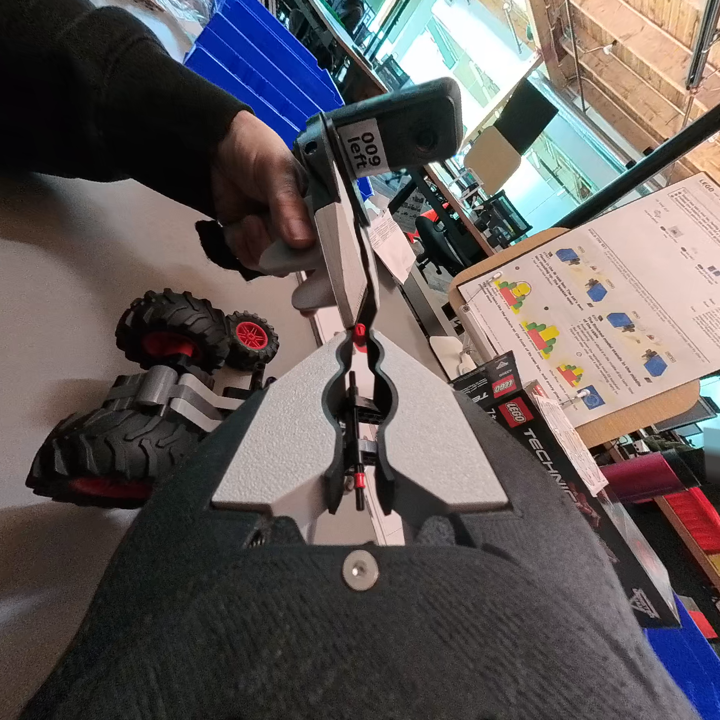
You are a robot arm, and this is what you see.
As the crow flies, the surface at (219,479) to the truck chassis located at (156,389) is 4.3 inches.
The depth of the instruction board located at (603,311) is 18.4 inches.
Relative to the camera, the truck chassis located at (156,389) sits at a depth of 5.9 inches.
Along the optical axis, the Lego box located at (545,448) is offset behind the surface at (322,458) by 11.0 inches.
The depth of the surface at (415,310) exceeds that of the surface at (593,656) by 23.9 inches.
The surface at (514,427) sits 14.6 inches from the camera.
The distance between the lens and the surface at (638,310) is 17.9 inches.
